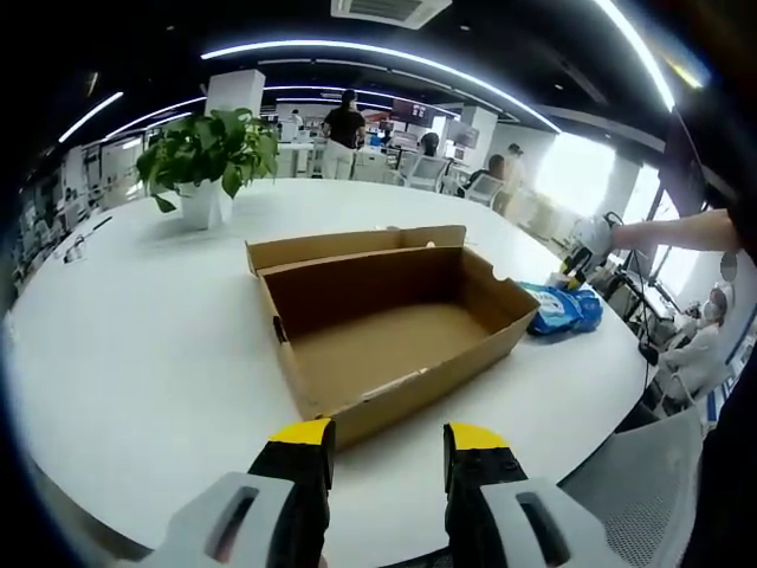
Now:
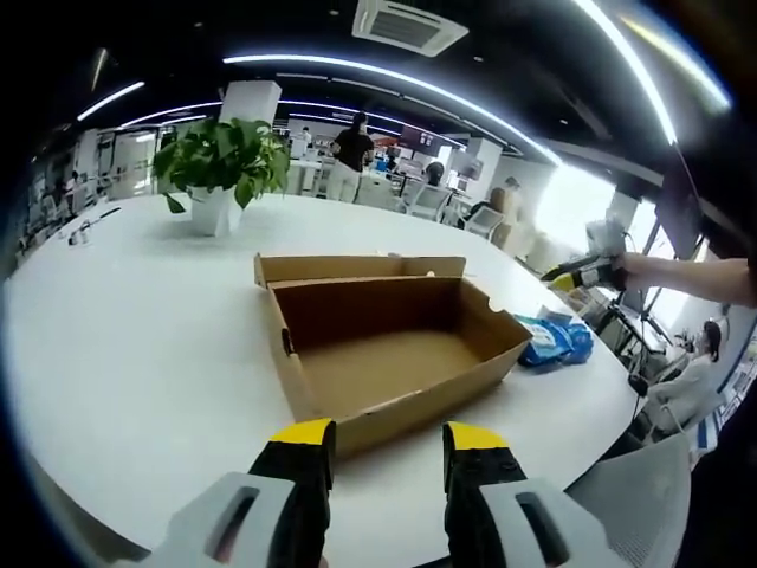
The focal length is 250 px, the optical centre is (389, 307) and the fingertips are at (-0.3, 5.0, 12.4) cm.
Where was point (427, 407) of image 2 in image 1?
[431, 387]
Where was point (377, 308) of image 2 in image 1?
[374, 285]
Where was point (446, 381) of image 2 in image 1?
[450, 359]
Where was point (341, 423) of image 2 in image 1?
[340, 412]
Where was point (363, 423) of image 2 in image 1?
[364, 410]
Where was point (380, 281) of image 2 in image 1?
[377, 255]
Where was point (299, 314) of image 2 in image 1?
[292, 299]
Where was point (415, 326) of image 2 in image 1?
[416, 300]
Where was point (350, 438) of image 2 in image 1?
[351, 427]
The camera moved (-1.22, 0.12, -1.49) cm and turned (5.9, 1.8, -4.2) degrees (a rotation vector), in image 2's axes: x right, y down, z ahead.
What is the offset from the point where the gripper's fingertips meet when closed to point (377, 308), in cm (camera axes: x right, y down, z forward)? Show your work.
Same point in image 1: (374, 285)
Lens distortion: small
Without the rotation = (374, 285) rotated by (-5.9, -1.8, 4.2) degrees = (367, 309)
Disparity in x = 367 - 377 = -10 px
Pixels from centre = 367 - 389 = -22 px
Depth = (focal length × move right - pixels from centre × move ahead) / disparity = (250 × (-1.22) - (-22) × (-1.49)) / (-10) = (-305 - 32.78) / (-10) = -337.78 / (-10) = 33.8 cm
Right of the camera = (x - centre x) × depth / focal length = (377 - 389) × 33.8 / 250 = -1.6 cm
Down from the camera = (y - centre y) × depth / focal length = (308 - 307) × 33.8 / 250 = 0.1 cm
Offset = (right, down, depth) - fingertips = (-1.6, 0.1, 33.8) - (-0.3, 5.0, 12.4) = (-1.3, -4.9, 21.4) cm
Between the fingers? no
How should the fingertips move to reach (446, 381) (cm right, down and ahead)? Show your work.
Same point in image 1: (450, 359)
Lens distortion: small
Without the rotation = (450, 359) rotated by (-5.9, -1.8, 4.2) degrees = (438, 390)
Disparity in y = 390 - 381 = 9 px, too small to triangulate
Depth ≈ 20.0 cm
Right of the camera ≈ 4.8 cm
Down from the camera ≈ 6.2 cm
Offset = (right, down, depth) - fingertips = (4.8, 6.2, 20.0) - (-0.3, 5.0, 12.4) = (5.1, 1.2, 7.6) cm
Between the fingers? no
